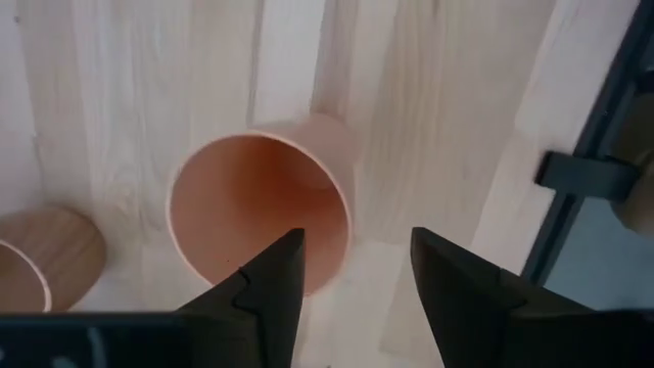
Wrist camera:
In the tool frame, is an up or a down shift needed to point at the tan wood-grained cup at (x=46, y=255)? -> It's down.
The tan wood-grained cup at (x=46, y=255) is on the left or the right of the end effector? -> For the tan wood-grained cup at (x=46, y=255), it's left.
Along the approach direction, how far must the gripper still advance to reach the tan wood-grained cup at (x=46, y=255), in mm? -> The tan wood-grained cup at (x=46, y=255): 121 millimetres.
